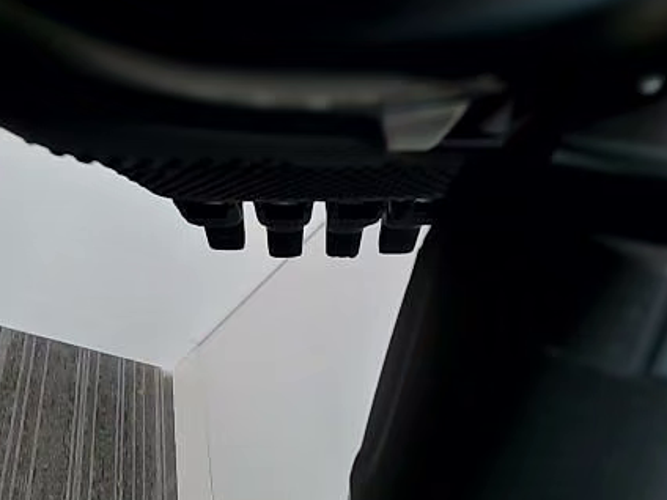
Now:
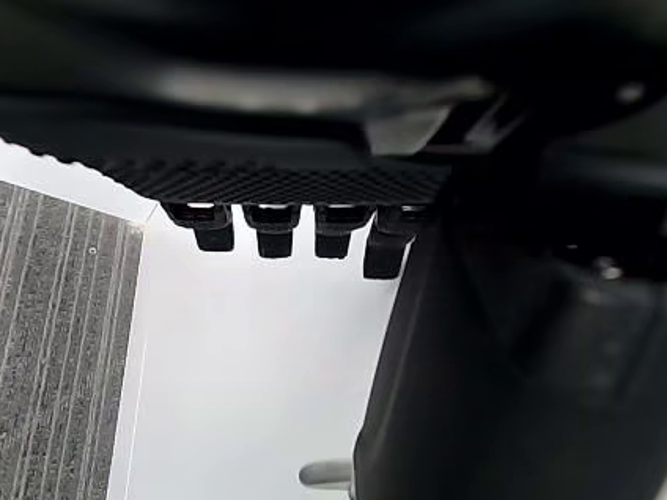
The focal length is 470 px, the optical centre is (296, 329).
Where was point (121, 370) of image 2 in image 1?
[175, 486]
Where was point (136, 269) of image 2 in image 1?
[171, 404]
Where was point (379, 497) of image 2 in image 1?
on the gripper
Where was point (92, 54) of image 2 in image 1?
on the gripper
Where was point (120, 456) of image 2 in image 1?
out of view
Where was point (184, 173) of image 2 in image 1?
on the gripper
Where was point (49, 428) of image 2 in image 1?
out of view
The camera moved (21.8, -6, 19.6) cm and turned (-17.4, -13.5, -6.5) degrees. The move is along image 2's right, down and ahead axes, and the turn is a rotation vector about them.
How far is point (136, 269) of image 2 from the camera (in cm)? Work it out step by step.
Match in image 1: (171, 404)
Lens distortion: small
With the camera's turn undone = (171, 404) rotated by (17.4, 13.5, 6.5) degrees = (286, 252)
Disparity in x = 286 − 136 = 150 px
Pixels from centre = 286 − 296 = -10 px
Depth = (focal length × move right − pixels from centre × move ahead) ÷ disparity = (470 × 21.8 − (-10) × 19.6) ÷ 150 = (10246 − (-196)) ÷ 150 = 10442 ÷ 150 = 69.6 cm
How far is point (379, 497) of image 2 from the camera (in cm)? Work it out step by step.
Match in image 1: it moves with the camera, so can't triangulate
Depth by eye ≈ 6.3 cm
